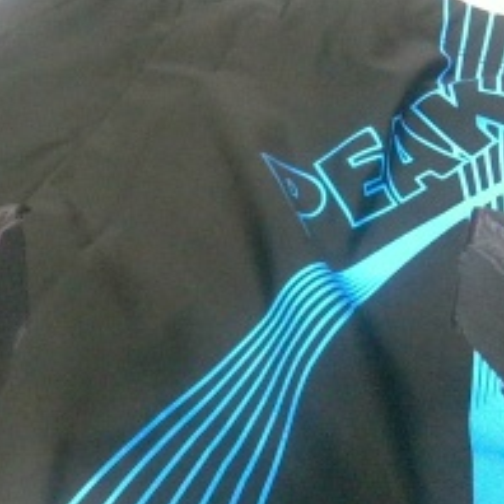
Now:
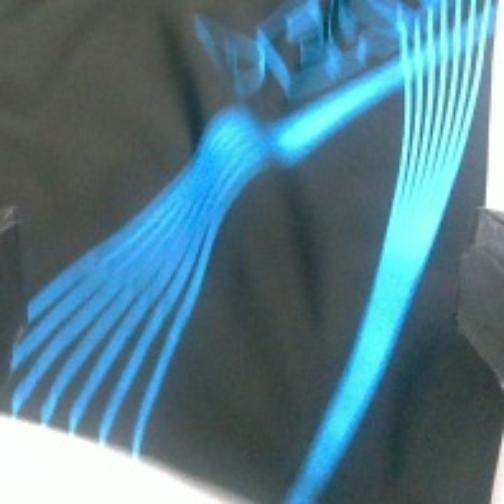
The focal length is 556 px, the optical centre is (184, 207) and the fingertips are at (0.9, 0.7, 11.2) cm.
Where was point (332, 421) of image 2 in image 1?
out of view
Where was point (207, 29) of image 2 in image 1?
[268, 158]
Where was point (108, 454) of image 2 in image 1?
out of view
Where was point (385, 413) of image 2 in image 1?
out of view
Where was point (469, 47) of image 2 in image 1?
out of view
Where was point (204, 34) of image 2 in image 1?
[266, 163]
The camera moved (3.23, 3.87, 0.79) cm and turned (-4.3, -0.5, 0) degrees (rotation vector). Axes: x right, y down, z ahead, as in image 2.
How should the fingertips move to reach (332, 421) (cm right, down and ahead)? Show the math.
In image 1: out of view, so can't triangulate
Depth by eye ~ 15.3 cm
Right of the camera = (x - centre x) * depth / focal length = (332 - 184) * 15.3 / 556 = 4.1 cm
Down from the camera = (y - centre y) * depth / focal length = (421 - 207) * 15.3 / 556 = 5.9 cm
From the fingertips = (right, down, depth) - fingertips = (4.1, 5.9, 15.3) - (0.9, 0.7, 11.2) = (3.2, 5.2, 4.1) cm
Between the fingers? no
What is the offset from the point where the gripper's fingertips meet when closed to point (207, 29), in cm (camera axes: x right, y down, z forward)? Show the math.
In image 1: (268, 158)
Lens distortion: small
Corrected for the turn = (268, 158) rotated by (4.3, 0.5, 0) degrees = (274, 115)
Disparity in y = 115 - 29 = 86 px
Pixels from centre = 115 - 207 = -92 px
Depth = (focal length * move down - pixels from centre * move ahead) / disparity = (556 * 3.87 - (-92) * 0.79) / 86 = (2151.72 - (-72.68)) / 86 = 2224.4 / 86 = 25.9 cm
Right of the camera = (x - centre x) * depth / focal length = (207 - 184) * 25.9 / 556 = 1.1 cm
Down from the camera = (y - centre y) * depth / focal length = (29 - 207) * 25.9 / 556 = -8.3 cm
From the fingertips = (right, down, depth) - fingertips = (1.1, -8.3, 25.9) - (0.9, 0.7, 11.2) = (0.2, -9.0, 14.7) cm
Between the fingers? no
